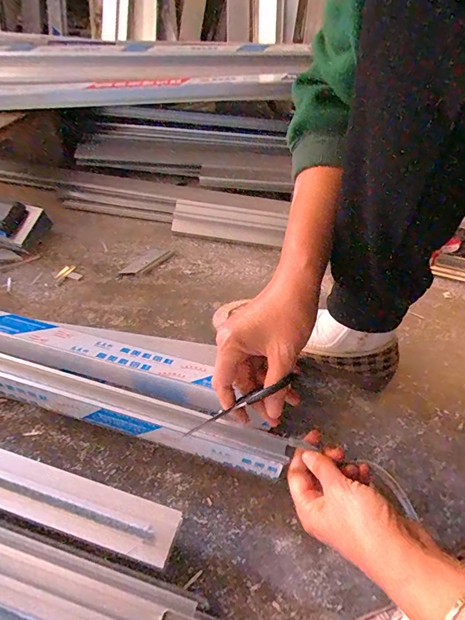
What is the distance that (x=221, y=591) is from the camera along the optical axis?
13.78 inches

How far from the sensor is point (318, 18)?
1.34m

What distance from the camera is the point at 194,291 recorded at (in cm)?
62.0

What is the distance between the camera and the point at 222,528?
386mm

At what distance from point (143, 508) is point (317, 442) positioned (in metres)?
0.17

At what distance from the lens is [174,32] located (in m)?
1.18

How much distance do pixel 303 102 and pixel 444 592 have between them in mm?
390

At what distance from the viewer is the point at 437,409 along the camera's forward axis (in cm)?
50.3

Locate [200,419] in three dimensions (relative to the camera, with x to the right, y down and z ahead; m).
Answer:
(-0.032, 0.112, 0.388)

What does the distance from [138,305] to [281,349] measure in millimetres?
318

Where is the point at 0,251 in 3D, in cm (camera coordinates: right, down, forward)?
(-38.4, -9.7, 62.8)

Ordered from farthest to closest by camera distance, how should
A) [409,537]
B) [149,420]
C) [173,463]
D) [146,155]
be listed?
[146,155] > [173,463] > [149,420] > [409,537]

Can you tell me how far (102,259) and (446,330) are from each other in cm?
57.2

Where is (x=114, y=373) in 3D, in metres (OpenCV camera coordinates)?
(-0.130, 0.070, 0.420)

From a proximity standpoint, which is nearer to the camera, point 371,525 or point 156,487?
point 371,525

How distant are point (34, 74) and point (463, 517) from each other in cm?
104.9

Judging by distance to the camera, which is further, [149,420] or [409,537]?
[149,420]

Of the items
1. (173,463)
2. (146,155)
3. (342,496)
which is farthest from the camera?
(146,155)

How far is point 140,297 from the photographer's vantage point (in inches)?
23.34

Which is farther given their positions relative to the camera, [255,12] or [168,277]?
[255,12]

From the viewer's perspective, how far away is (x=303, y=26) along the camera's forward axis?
134.5 centimetres

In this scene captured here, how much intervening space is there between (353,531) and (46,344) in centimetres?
36.0

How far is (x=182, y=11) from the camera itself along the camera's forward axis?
3.888 feet
